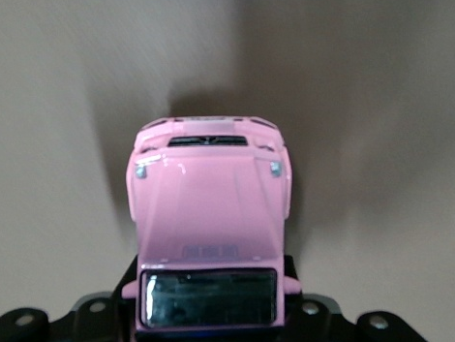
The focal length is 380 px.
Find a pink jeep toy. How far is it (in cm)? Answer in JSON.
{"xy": [209, 179], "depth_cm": 11.6}
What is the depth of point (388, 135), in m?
0.168
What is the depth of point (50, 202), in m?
0.185
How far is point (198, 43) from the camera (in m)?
0.156
